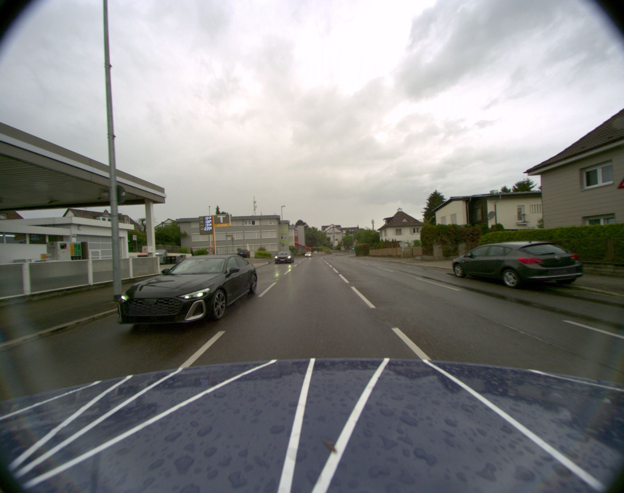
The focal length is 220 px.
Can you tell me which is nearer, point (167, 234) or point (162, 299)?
point (162, 299)

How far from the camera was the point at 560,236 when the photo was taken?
943 centimetres

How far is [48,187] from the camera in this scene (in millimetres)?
9547

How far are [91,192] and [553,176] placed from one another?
27.0 metres

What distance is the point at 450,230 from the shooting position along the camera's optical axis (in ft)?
64.8

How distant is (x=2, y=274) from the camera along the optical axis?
246 inches

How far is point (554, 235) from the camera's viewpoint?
9718mm

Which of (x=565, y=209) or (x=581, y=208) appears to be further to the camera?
(x=565, y=209)

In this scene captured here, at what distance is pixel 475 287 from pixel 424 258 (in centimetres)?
1266

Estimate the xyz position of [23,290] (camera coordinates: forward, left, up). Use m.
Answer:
(6.69, 8.84, -1.28)

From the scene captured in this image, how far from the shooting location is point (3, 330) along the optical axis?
4.69 meters

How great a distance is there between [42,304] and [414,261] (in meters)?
22.7

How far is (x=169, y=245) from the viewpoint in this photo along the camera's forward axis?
43425 mm

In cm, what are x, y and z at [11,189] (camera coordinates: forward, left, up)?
(939, 1293, 256)

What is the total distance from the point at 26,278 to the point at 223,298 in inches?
273

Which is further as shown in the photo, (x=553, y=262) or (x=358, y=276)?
(x=358, y=276)

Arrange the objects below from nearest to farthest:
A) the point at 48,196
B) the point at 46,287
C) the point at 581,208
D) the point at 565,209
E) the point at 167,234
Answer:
the point at 46,287, the point at 48,196, the point at 581,208, the point at 565,209, the point at 167,234

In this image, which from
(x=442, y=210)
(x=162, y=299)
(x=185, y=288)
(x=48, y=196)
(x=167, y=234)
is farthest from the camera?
(x=167, y=234)

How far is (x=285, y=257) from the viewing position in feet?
81.3

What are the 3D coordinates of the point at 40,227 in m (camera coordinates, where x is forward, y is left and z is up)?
(16.86, 20.95, 1.63)

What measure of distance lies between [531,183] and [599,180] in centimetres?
4925

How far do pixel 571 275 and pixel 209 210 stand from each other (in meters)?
26.9

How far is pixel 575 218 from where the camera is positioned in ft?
43.8
